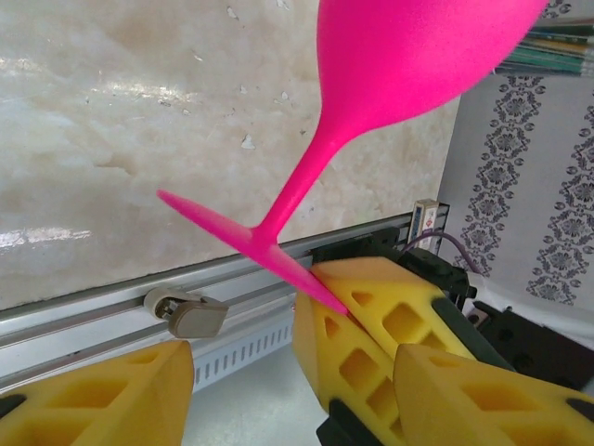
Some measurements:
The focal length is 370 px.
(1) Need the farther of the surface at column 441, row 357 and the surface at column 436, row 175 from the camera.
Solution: the surface at column 436, row 175
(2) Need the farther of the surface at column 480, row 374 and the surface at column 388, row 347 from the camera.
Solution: the surface at column 388, row 347
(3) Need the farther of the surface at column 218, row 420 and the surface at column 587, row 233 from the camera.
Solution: the surface at column 587, row 233
